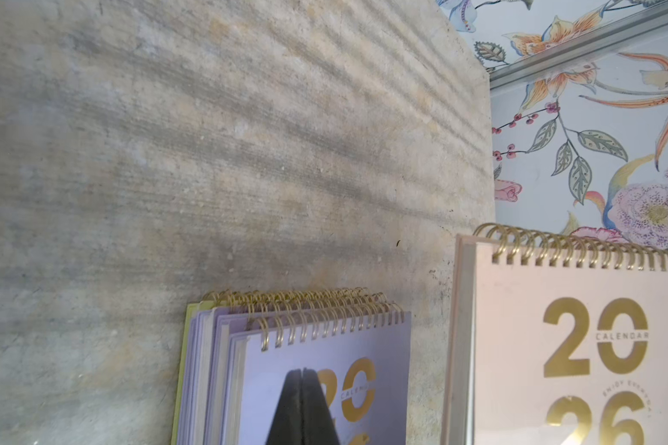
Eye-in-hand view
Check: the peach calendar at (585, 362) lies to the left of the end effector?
Nope.
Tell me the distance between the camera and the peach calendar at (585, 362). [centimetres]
About 14.3 cm from the camera.
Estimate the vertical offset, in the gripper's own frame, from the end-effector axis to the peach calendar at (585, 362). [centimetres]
Move the gripper 3.3 cm down.
